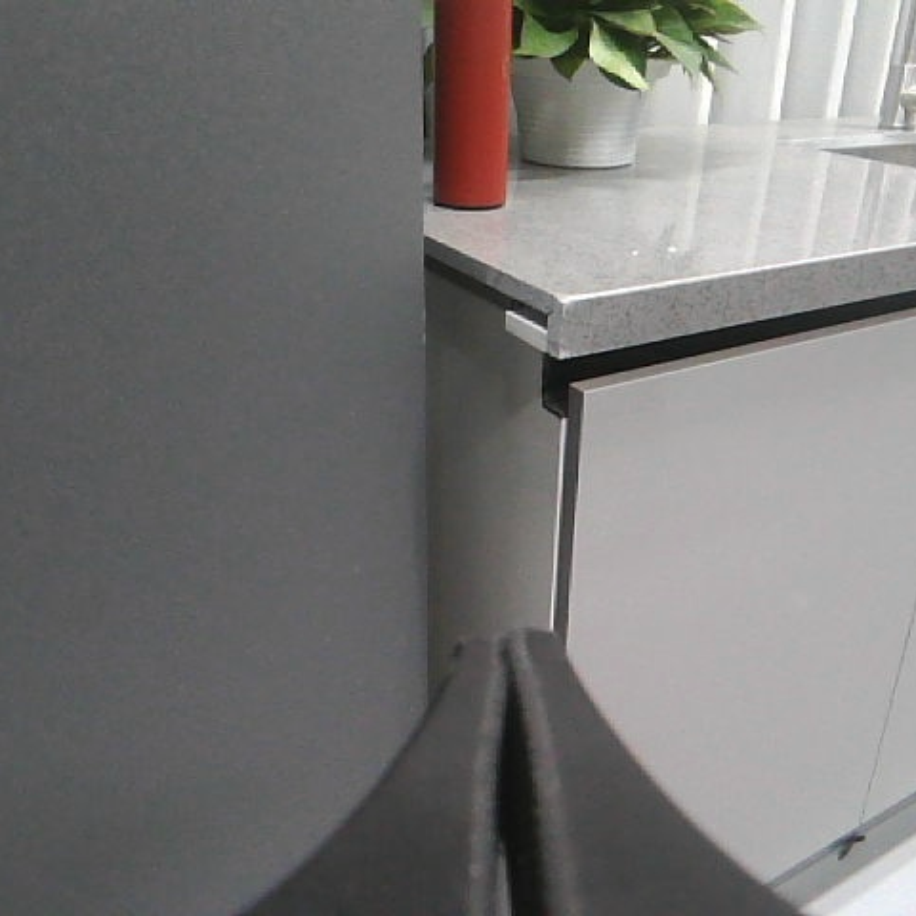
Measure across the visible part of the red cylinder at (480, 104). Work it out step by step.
Physical size ~ 6.6 cm
Opposite edges: (436, 104), (511, 105)
Size in the image = sqrt((511 - 436)**2 + (105 - 104)**2) = 75 px
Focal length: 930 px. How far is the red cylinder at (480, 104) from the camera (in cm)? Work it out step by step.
Depth = focal length * physical size / size in the image = 930 * 6.6 / 75 = 81.8 cm
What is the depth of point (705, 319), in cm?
67.8
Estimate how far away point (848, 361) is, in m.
0.80
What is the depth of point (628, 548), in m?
0.74
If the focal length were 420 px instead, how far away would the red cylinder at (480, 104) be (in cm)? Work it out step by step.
Depth = focal length * physical size / size in the image = 420 * 6.6 / 75 = 37.0 cm
